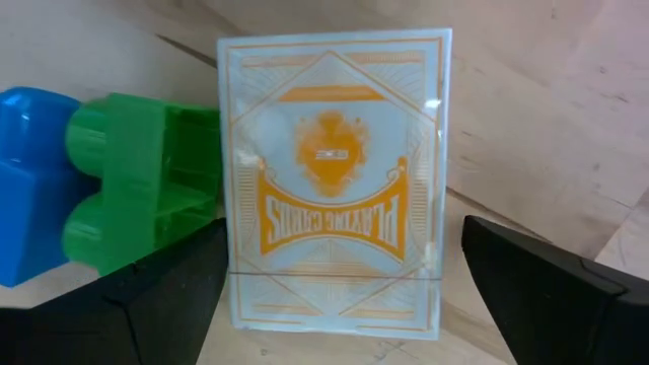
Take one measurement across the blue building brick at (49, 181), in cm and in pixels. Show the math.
Real span ~ 6.0 cm
Opposite edges: (49, 91), (49, 269)
Span in the image = 269 - 91 = 178 px
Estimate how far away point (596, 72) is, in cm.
10.0
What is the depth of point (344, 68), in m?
0.09
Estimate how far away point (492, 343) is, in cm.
11.7
